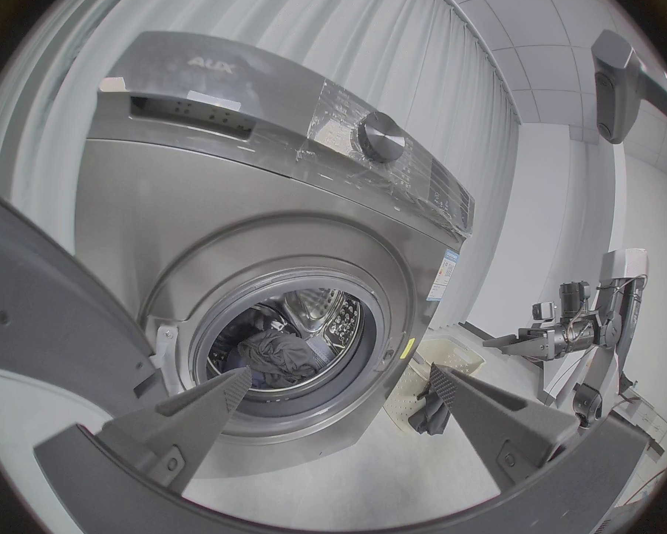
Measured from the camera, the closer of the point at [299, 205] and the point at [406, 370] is the point at [299, 205].
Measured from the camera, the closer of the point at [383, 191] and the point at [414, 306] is the point at [383, 191].
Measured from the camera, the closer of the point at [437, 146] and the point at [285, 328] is the point at [285, 328].
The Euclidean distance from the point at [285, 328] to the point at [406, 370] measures 49.7 cm.
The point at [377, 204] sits 23.3 cm from the camera.
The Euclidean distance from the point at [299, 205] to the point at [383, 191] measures 10.9 cm.
